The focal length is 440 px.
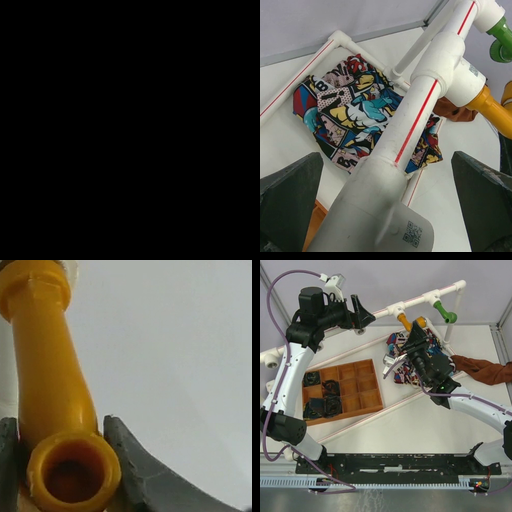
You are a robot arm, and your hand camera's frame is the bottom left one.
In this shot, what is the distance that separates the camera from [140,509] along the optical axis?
7.4cm

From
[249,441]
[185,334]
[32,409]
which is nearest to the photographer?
[32,409]

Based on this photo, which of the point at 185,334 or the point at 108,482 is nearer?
the point at 108,482

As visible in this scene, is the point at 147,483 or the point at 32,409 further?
the point at 32,409

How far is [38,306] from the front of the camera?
5.63 inches

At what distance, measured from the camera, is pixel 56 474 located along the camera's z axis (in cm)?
10.7

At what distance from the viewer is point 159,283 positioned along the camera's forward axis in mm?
594

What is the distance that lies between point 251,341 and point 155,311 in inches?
6.92

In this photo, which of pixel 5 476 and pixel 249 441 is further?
pixel 249 441

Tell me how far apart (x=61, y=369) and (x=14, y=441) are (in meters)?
0.025

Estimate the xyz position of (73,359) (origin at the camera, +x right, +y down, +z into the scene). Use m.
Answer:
(-0.016, -0.008, 0.133)

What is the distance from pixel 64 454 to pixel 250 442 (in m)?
0.719

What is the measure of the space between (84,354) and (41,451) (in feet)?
1.623

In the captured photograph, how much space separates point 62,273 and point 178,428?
0.570m

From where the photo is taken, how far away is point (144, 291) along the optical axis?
0.590 meters

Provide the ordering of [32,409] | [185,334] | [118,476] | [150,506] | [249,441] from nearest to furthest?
[150,506]
[118,476]
[32,409]
[185,334]
[249,441]

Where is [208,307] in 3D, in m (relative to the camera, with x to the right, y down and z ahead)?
(0.114, -0.111, 0.640)

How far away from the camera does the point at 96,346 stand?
1.944 feet

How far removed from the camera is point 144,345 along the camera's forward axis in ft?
2.041

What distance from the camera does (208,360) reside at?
67.6cm

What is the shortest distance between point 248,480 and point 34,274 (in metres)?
0.745

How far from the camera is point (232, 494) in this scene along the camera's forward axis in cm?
81.9

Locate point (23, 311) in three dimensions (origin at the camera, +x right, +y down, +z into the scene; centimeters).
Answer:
(-3.4, -2.5, 14.3)
